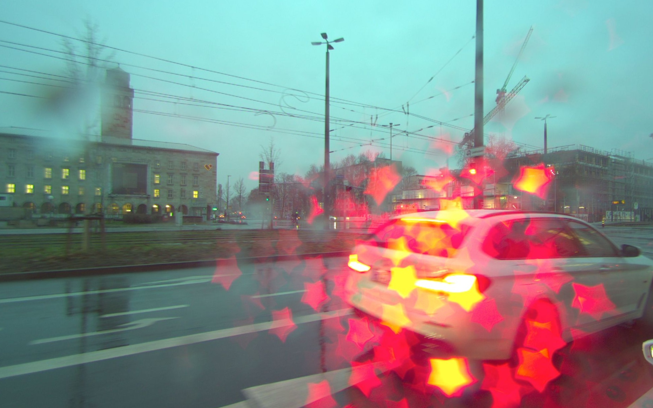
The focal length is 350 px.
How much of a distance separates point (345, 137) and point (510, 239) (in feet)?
72.0

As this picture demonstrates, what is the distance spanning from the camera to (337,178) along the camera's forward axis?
2513 cm

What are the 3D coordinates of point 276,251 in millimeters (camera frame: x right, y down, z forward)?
(-1423, 1308, 9813)

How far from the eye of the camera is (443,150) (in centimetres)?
1689

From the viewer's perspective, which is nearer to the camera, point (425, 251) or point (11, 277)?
point (425, 251)

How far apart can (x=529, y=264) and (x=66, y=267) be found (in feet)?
26.7

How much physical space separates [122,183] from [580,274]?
178 feet

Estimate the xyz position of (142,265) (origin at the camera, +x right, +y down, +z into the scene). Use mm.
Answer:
(-4101, 1317, 7661)

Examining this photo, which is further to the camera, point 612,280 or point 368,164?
point 368,164

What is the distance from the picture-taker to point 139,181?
161ft

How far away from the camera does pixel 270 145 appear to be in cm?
2361

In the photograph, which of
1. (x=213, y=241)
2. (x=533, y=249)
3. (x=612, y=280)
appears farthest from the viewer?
(x=213, y=241)

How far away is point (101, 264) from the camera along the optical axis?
295 inches

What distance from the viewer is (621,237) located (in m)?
4.23

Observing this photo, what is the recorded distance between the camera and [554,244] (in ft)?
11.5

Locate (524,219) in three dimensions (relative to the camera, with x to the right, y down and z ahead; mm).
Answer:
(2031, 155, 3552)

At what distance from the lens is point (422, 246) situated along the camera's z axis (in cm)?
334

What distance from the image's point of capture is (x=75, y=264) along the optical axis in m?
7.34

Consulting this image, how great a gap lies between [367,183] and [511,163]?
10.8 metres

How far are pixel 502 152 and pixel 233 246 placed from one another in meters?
12.4

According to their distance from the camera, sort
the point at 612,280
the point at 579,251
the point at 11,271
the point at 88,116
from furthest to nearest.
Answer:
the point at 88,116
the point at 11,271
the point at 612,280
the point at 579,251

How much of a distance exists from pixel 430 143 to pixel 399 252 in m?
14.8

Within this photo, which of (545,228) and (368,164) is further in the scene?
(368,164)
